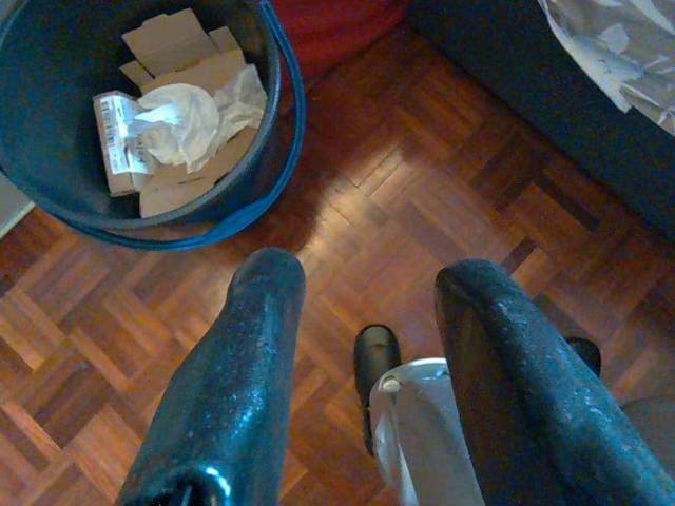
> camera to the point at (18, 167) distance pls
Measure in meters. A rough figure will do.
0.42 m
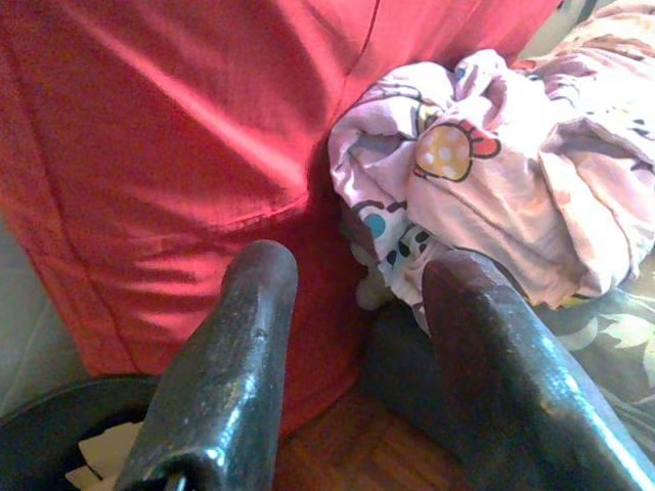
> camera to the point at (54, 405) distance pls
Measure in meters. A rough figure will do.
0.45 m
